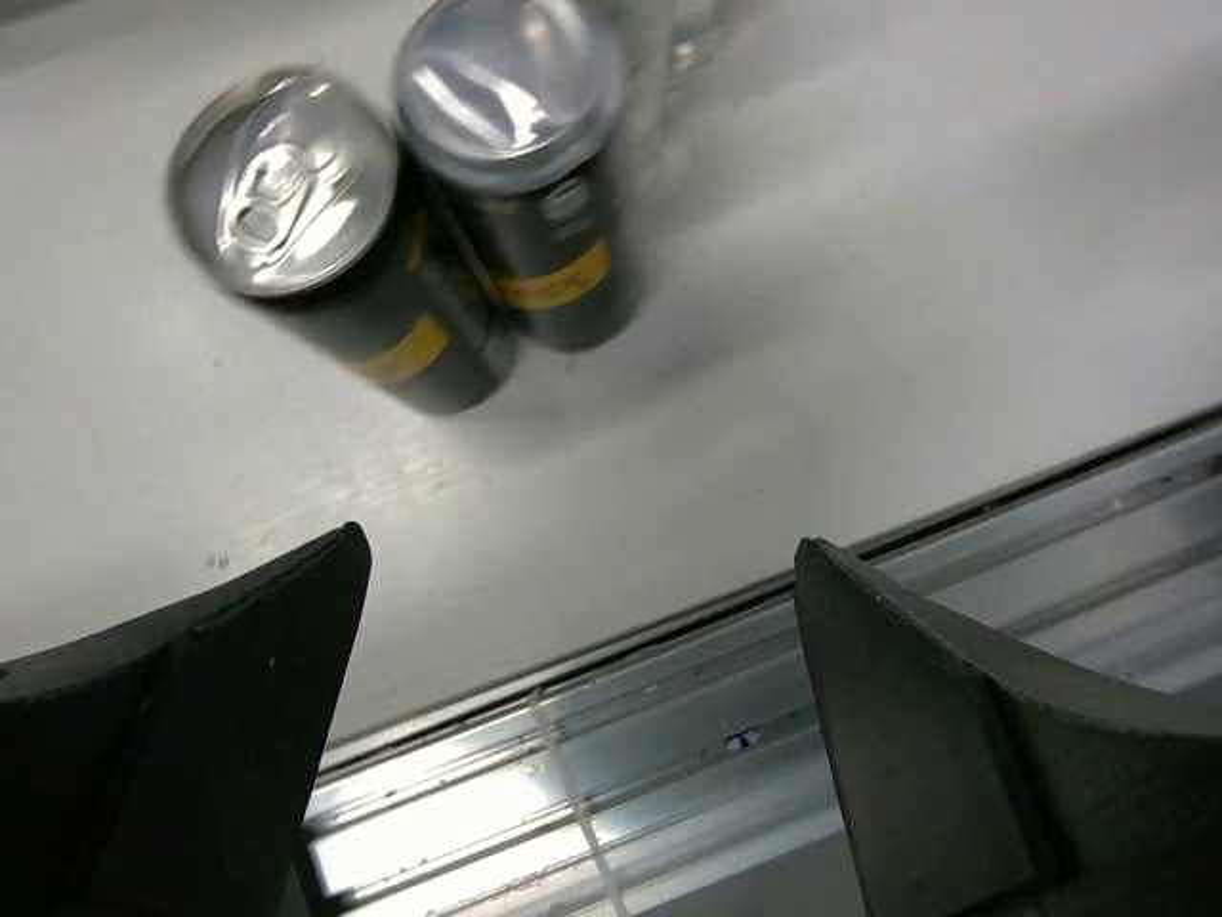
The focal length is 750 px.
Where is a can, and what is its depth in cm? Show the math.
Position in the image: (294, 191)
Opposite edges: (279, 320), (421, 178)
Span in pixels = √((421 - 279)² + (320 - 178)²) = 201 px
Actual span ≈ 4.7 cm
Distance from the camera = focal length · actual span / span in pixels = 750 · 4.7 / 201 = 17.5 cm
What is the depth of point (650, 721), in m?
0.29
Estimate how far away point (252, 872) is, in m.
0.10
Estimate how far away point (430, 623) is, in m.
0.30
